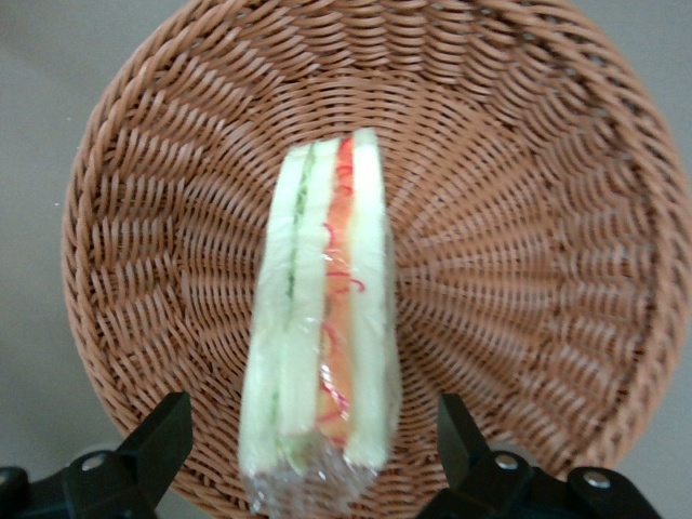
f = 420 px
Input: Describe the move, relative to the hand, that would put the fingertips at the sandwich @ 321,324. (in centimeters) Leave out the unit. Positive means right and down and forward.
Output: 0, -3, -1
